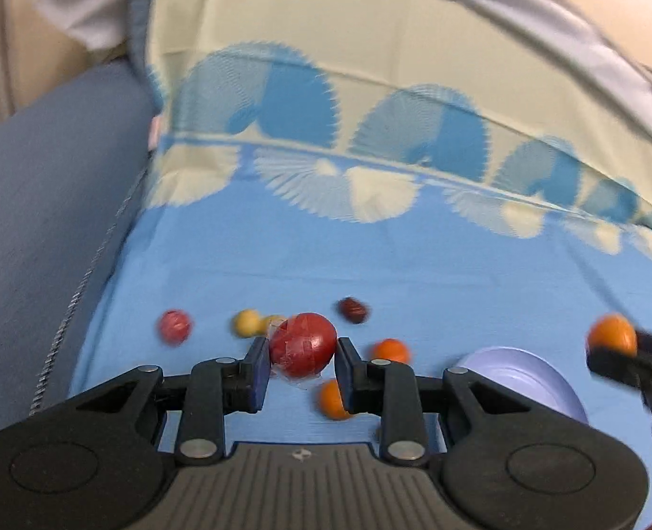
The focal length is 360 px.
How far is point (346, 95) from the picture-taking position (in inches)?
20.43

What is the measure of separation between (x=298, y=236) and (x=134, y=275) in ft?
0.698

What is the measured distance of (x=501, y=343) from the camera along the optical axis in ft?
1.283

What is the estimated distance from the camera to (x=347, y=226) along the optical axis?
0.494 metres

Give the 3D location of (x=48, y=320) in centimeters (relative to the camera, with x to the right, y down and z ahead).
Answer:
(-22.9, 4.7, 22.5)

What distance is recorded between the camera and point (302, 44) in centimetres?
46.2

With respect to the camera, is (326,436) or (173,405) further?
(326,436)

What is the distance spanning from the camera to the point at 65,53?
0.451 metres

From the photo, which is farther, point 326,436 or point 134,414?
point 326,436

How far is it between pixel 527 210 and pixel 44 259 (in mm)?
765

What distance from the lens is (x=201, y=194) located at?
0.492 meters

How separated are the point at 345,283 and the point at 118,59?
51.4 centimetres

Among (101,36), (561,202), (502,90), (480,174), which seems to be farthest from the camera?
(561,202)

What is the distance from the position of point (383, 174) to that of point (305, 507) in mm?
581

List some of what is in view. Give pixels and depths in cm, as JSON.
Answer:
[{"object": "lavender plate", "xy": [528, 382], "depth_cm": 34.3}, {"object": "blue cloth", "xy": [457, 275], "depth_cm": 46.3}, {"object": "red round fruit", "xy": [304, 339], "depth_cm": 14.8}, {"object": "patterned cream backrest", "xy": [362, 37], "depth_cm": 46.8}]

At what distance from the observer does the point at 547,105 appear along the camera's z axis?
1.817ft

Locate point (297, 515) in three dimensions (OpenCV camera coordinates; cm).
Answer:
(-0.4, 3.9, 4.4)

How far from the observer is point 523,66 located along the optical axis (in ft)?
1.672
